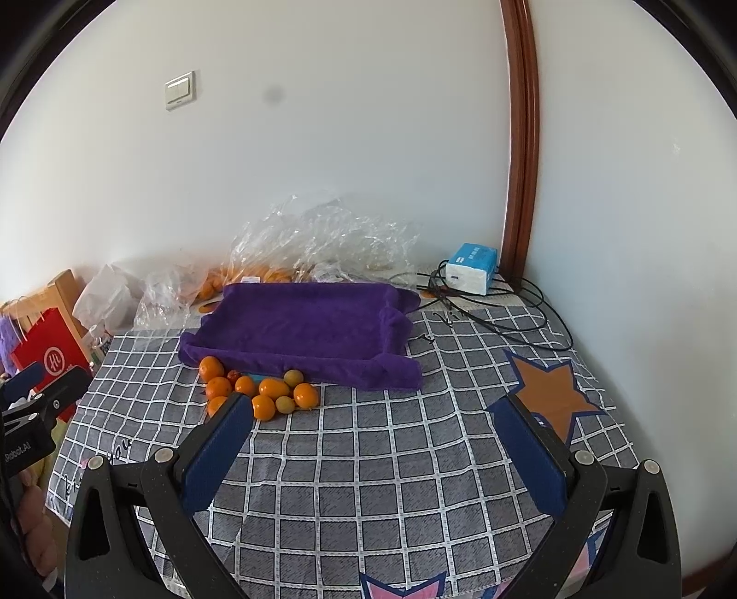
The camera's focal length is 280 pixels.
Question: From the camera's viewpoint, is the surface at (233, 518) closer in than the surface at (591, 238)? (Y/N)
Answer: Y

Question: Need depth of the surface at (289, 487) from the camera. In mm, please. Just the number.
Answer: 254

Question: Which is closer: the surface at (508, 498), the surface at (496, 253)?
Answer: surface at (508, 498)

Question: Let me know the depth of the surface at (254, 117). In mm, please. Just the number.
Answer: 477

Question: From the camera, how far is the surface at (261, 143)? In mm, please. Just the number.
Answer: 514

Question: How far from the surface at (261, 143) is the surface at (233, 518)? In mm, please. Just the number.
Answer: 675

